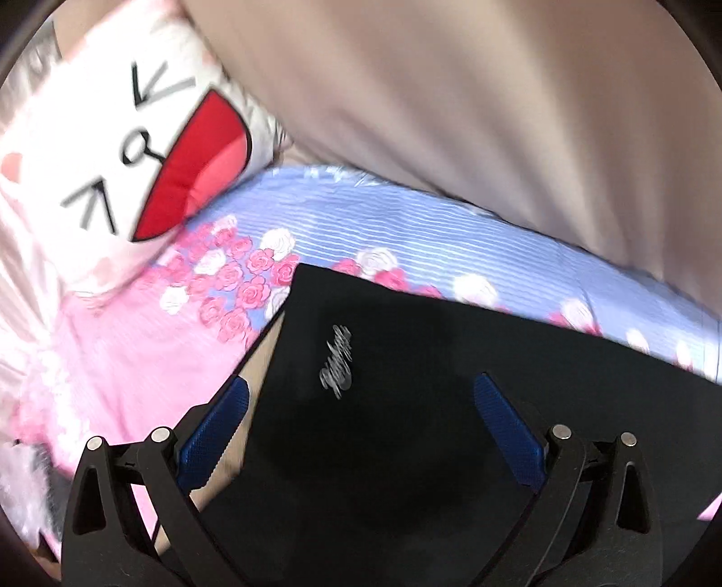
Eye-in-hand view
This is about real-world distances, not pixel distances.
Prompt: distance from pixel [370, 312] to pixel [315, 373]?
Response: 5.6 centimeters

Prompt: Find a small silver logo. Give the pixel, then the depth in cm.
Response: [336, 363], 17.7 centimeters

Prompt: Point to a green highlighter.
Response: no green highlighter in view

Prompt: Estimate how far from the lens pixel [146, 159] is.
Response: 19.2 centimeters

